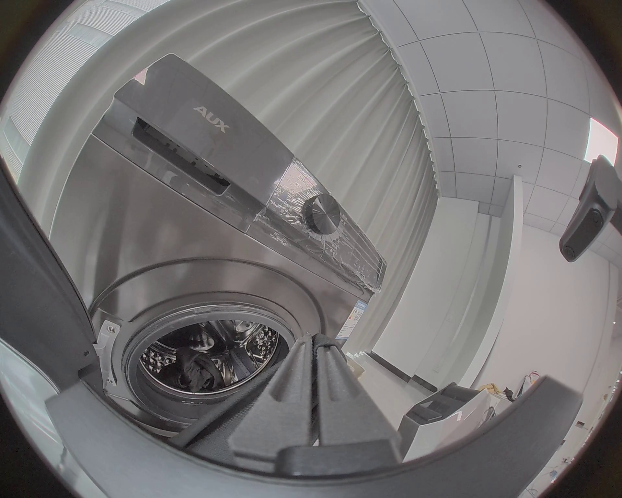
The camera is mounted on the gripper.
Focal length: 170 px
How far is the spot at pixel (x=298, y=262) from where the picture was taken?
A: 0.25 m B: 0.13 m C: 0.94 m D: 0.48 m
A: 0.25 m
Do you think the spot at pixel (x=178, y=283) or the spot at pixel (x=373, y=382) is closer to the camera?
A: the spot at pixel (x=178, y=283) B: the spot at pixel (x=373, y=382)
A: the spot at pixel (x=178, y=283)
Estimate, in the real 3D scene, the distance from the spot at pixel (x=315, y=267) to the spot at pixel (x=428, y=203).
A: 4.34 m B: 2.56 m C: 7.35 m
B: 2.56 m
